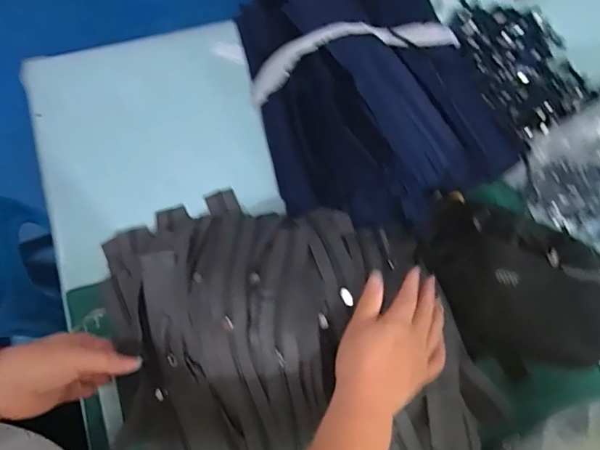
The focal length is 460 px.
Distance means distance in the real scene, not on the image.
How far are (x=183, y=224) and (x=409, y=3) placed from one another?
0.51 metres

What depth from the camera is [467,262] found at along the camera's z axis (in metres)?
0.53

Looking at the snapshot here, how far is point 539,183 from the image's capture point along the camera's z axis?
0.59 metres

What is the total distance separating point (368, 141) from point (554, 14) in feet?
1.35

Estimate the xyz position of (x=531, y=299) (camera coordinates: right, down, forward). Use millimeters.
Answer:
(257, 83, 514)

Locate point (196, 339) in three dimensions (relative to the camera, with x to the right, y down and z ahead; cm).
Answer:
(-11.2, 12.4, 50.4)

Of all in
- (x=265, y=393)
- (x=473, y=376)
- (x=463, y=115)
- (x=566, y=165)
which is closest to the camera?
(x=265, y=393)

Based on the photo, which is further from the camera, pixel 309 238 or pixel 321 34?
pixel 321 34

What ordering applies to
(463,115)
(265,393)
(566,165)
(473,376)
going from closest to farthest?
(265,393), (473,376), (566,165), (463,115)

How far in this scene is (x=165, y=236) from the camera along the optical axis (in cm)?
54.9

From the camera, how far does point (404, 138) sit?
1.899ft

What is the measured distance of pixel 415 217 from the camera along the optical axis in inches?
21.73

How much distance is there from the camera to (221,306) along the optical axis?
46.6 cm

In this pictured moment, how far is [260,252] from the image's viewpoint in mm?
496

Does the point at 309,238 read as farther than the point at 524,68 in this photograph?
No

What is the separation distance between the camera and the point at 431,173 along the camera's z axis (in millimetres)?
579

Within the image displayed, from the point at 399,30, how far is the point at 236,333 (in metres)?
0.45

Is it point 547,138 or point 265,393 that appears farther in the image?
point 547,138

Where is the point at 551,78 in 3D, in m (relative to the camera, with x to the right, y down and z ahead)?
(0.357, -0.208, 0.657)

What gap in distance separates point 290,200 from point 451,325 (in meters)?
0.25

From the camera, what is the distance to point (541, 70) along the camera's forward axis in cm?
65.9

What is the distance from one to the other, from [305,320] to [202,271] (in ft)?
0.44

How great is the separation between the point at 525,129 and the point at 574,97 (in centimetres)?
9.6
